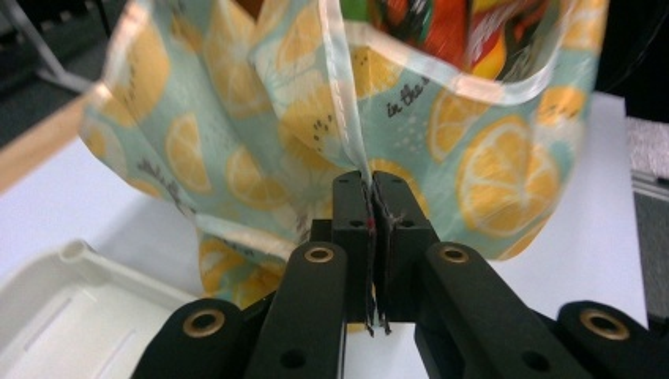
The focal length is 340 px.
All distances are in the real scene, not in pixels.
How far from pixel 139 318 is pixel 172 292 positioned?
0.051m

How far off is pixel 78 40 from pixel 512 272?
2222 mm

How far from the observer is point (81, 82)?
4.684ft

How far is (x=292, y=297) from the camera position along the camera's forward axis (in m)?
0.061

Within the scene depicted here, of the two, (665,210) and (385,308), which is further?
(665,210)

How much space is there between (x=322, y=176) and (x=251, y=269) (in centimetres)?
9.0

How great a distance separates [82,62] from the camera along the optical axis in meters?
1.603

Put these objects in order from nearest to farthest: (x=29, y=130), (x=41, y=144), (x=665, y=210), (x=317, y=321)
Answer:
(x=317, y=321)
(x=41, y=144)
(x=665, y=210)
(x=29, y=130)

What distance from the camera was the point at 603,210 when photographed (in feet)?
0.915

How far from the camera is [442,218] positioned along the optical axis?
0.530ft

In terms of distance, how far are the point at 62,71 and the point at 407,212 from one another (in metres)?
1.866

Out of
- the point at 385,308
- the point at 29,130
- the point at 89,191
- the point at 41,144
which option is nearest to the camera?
the point at 385,308

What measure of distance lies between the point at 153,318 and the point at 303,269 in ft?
0.676

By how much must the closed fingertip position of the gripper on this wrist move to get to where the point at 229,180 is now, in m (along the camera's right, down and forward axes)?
(-0.063, -0.012, 0.060)

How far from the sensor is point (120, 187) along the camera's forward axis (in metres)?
0.301

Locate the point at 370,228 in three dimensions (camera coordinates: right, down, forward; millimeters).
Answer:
(9, 9, 83)

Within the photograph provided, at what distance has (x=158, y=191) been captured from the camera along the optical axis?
0.625 ft

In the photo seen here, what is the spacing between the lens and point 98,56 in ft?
5.366

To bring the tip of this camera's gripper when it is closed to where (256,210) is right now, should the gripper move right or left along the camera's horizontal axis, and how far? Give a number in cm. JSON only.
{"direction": "left", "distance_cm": 5.1}

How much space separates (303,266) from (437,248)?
30mm

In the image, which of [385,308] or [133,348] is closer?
[385,308]

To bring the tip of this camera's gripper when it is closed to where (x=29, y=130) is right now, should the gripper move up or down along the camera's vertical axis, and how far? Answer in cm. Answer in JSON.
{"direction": "up", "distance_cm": 23.6}

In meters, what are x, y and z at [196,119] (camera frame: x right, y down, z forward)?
(-0.066, -0.034, 0.163)

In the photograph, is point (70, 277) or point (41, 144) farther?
point (41, 144)

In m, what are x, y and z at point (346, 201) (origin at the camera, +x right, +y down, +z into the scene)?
(0.003, 0.003, 0.095)

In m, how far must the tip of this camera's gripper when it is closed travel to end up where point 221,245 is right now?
0.136

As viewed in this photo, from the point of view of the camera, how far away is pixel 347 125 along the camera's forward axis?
0.362 ft
